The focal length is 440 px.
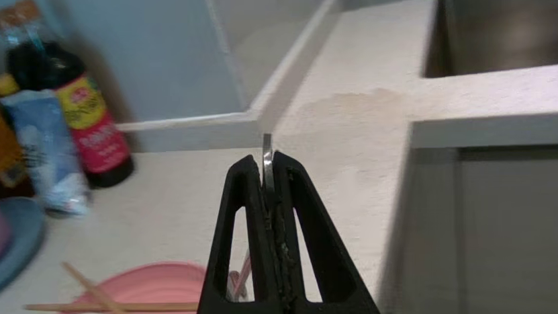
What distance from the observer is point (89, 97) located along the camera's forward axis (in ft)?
1.76

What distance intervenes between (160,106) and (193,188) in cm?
14.6

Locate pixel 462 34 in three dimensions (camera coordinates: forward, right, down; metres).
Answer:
(0.989, 0.385, -0.258)

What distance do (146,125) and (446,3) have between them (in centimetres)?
67.8

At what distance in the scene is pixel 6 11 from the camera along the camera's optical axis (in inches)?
19.05

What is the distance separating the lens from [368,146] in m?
0.50

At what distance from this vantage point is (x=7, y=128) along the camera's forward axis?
583 mm

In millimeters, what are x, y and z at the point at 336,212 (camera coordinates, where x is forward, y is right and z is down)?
(423, 54, 54)

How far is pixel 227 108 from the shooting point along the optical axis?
1.850 feet

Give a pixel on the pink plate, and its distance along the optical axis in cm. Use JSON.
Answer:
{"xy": [135, 286], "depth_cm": 37.4}

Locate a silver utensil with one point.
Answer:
(267,146)

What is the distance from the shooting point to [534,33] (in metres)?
0.94

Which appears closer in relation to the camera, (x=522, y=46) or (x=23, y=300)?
(x=23, y=300)

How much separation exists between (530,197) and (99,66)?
0.57m

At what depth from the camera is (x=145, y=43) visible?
0.55 meters

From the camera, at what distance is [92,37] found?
0.57 meters

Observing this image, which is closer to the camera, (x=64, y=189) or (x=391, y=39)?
(x=64, y=189)

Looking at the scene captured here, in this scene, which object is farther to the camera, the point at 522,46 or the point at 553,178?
the point at 522,46

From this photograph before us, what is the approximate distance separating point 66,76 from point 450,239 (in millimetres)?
546
